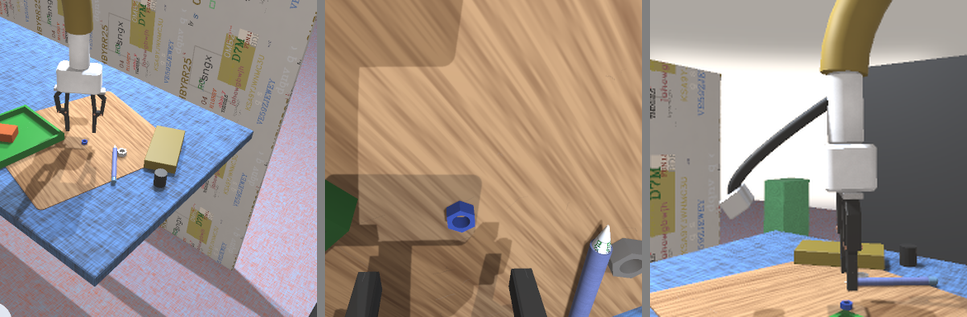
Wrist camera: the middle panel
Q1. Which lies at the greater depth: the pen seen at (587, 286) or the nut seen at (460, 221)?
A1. The pen.

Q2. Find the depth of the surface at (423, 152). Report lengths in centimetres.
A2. Approximately 14.1 cm.

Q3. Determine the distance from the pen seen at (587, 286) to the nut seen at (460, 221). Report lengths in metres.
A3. Approximately 0.085 m.

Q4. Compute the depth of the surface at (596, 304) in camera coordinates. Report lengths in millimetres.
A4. Approximately 225 mm.

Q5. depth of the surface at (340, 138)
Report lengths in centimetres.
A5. Approximately 13.2 cm.

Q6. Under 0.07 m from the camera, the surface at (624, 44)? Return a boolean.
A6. False

